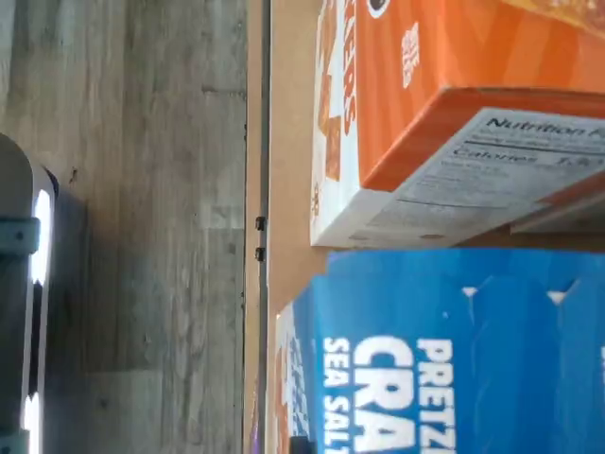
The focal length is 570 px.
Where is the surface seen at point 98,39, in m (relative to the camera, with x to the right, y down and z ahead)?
(-0.396, -0.370, 1.075)

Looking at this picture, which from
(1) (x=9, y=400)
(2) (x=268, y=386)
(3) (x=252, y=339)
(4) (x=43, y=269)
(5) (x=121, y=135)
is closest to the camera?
(2) (x=268, y=386)

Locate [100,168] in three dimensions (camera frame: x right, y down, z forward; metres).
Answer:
(-0.378, -0.123, 1.032)

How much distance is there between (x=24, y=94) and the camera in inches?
40.83

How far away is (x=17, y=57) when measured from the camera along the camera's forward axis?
1.047m

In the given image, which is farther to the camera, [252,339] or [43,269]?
[252,339]

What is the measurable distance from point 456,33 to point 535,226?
22.3 cm

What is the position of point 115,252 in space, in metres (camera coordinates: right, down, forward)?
(-0.344, 0.026, 1.011)

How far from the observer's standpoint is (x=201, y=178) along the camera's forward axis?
3.467ft

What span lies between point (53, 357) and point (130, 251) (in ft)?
0.708

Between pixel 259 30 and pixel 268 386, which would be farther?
pixel 259 30

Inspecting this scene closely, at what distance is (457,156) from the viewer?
15.4 cm

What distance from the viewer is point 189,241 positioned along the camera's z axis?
1.033m

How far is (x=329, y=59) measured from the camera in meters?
0.263

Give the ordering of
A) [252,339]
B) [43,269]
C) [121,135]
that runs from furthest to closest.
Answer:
[121,135] → [252,339] → [43,269]

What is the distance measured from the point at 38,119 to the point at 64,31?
0.583 ft

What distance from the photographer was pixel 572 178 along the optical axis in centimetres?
16.8

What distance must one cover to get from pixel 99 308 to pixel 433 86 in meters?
0.965

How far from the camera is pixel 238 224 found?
1051mm

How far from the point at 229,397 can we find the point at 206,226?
306mm

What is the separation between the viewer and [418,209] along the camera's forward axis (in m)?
0.215

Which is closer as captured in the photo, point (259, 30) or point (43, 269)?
point (43, 269)

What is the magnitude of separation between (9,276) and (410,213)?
0.590 meters
